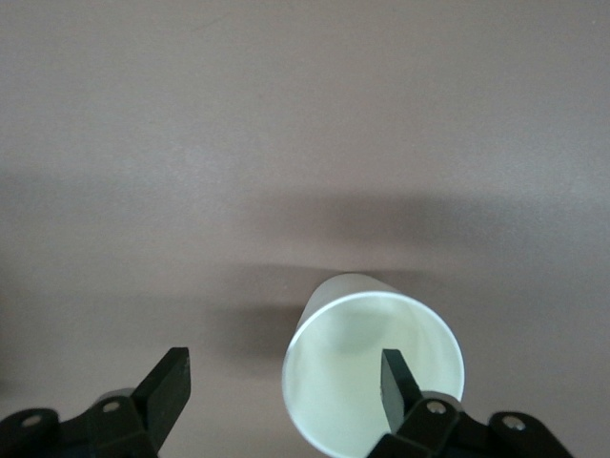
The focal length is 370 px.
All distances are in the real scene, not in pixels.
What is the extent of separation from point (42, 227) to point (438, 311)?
0.256 metres

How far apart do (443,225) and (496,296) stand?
0.191 ft

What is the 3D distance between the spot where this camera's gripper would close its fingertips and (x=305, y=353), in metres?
0.048

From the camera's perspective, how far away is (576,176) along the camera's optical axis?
22.8cm

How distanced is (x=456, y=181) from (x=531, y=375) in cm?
13.9

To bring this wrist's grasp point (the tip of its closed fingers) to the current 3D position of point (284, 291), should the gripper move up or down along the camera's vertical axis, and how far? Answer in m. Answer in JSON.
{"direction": "up", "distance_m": 0.025}

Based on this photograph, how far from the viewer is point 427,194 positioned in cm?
22.8

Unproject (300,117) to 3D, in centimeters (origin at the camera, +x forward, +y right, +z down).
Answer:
(22.2, -0.4, -6.9)

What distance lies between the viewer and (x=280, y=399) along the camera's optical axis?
24.3 centimetres

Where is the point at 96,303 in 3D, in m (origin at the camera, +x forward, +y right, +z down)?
(0.234, -0.135, 0.045)

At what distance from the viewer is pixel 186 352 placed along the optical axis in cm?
14.9

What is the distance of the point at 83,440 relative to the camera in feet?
0.331

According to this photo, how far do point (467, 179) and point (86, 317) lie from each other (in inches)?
10.09

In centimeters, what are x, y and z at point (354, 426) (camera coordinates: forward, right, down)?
(17.3, 2.2, 9.1)

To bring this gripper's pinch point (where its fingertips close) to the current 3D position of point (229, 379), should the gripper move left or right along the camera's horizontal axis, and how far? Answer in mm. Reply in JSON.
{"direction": "left", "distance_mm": 41}

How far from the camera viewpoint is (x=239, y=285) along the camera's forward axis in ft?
0.767

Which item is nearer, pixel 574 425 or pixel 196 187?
pixel 196 187

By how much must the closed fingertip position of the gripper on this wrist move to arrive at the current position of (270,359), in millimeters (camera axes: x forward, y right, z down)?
(75, -14, 20)

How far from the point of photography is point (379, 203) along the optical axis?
229 millimetres

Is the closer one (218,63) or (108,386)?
(218,63)

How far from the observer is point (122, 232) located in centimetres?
22.9

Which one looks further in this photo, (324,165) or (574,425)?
(574,425)

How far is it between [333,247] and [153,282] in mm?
115

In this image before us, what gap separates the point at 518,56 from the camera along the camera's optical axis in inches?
8.64

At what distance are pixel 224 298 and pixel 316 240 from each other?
0.069 m
